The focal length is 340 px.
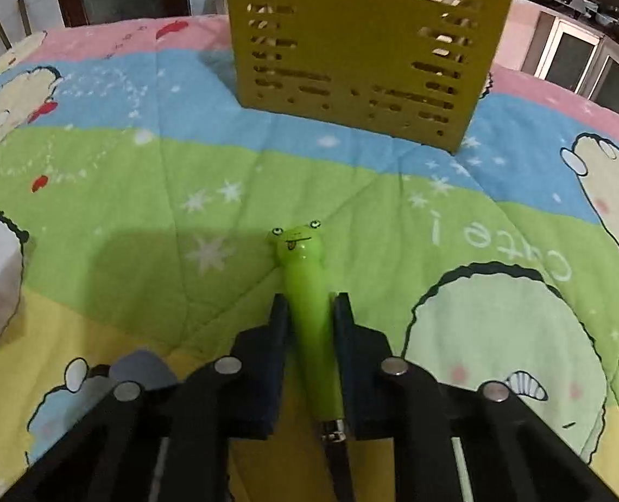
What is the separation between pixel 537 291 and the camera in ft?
0.440

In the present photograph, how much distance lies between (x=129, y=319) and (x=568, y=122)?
34.0cm

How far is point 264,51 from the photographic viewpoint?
171mm

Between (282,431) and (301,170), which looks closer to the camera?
(282,431)

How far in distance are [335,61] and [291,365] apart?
0.156 m

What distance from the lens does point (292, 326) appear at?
4.78 inches

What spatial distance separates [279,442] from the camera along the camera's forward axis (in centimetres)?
10.4

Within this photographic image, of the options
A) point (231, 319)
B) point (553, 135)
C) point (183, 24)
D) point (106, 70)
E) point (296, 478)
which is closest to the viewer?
point (296, 478)

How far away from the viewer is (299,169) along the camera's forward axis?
175 mm

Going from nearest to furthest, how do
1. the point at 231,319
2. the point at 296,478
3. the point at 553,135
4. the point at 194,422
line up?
the point at 194,422, the point at 296,478, the point at 231,319, the point at 553,135

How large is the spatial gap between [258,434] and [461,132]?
7.50 inches

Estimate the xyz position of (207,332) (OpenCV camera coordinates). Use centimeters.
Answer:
(-4.0, 3.3, 12.6)

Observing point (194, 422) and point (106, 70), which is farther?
point (106, 70)

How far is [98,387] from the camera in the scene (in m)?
0.109

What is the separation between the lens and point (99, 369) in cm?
11.3

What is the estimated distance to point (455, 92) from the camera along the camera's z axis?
0.160m

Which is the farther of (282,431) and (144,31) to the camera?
(144,31)

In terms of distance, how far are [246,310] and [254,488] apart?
0.071 m

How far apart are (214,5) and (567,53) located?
1.523 metres

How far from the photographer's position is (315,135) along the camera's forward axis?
0.193m

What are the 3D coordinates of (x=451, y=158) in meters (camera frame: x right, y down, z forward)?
(0.087, -0.055, 0.187)

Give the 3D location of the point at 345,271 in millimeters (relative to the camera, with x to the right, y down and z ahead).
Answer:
(15, 9, 141)

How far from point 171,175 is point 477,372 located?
177 millimetres
